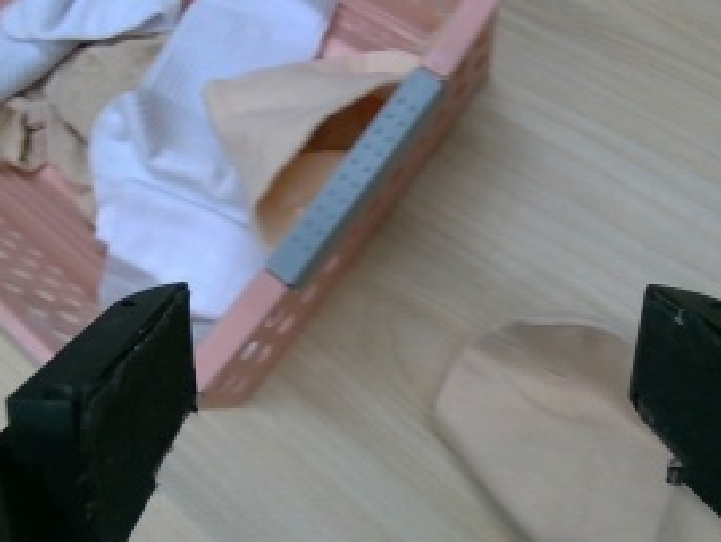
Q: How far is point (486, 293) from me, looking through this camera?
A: The depth is 242 millimeters.
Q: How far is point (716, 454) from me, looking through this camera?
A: The depth is 76 millimeters.
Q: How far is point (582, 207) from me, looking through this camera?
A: The depth is 244 millimeters.
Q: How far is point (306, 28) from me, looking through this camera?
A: The depth is 282 millimeters.
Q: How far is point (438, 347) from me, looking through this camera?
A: The depth is 241 millimeters.
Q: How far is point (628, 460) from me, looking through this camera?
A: The depth is 217 millimeters.
